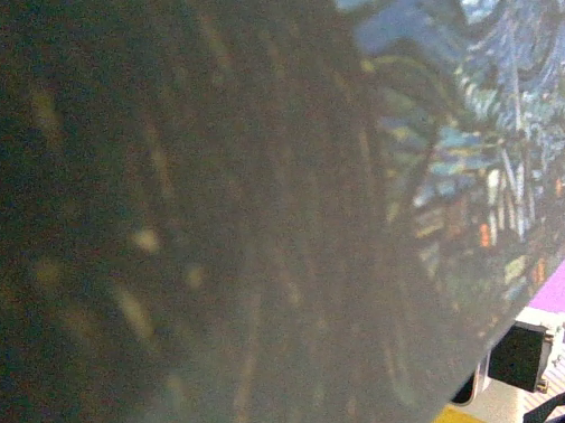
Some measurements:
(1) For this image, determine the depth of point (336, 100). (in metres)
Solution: 0.051 metres
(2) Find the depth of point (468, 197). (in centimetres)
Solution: 6.9 centimetres
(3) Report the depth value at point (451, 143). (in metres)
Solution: 0.065 metres
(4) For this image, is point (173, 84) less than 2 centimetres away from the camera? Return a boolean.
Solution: false
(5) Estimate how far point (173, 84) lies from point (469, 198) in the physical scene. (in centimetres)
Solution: 4.9 centimetres
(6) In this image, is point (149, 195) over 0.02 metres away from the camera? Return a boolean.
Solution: true
